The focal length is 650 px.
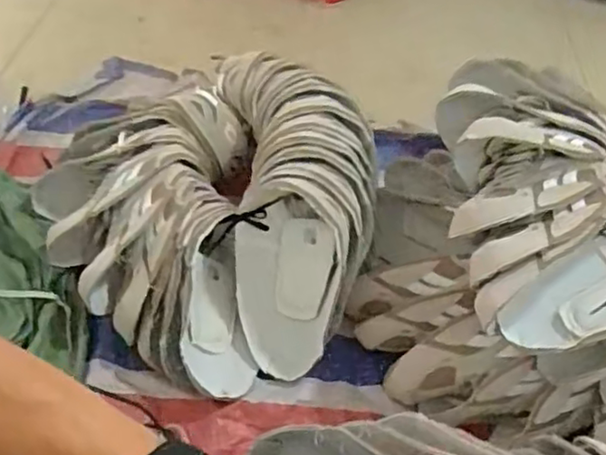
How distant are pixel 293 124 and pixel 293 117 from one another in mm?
19

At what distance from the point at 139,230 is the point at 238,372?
0.715 feet

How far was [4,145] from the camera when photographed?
42.45 inches

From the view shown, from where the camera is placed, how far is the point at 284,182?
803 millimetres

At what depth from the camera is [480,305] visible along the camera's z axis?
2.177 ft

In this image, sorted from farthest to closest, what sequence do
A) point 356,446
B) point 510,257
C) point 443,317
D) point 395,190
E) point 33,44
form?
point 33,44 > point 395,190 > point 443,317 > point 510,257 > point 356,446

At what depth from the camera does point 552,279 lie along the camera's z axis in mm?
757

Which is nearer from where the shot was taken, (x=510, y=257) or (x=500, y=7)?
(x=510, y=257)

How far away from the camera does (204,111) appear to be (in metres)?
0.975

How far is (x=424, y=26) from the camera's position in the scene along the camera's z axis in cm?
159.0

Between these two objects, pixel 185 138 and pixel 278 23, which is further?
pixel 278 23

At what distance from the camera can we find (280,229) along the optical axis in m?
0.859

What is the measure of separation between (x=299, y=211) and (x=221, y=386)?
0.249 m

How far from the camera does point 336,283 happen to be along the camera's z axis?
0.827m

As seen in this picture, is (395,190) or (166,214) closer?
(166,214)

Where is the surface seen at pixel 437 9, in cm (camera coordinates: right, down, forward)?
(34.4, -55.5, 163.9)

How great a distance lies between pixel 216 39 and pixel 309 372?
96.6 cm

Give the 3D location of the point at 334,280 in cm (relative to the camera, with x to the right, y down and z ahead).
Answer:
(4.1, 6.8, 82.7)

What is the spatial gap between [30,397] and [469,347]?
0.555 metres

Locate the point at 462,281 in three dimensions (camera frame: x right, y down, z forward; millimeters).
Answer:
(196, 66, 789)

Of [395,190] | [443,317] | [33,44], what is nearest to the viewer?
[443,317]

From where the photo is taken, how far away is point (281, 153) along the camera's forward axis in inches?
33.90

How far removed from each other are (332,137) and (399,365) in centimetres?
31.1
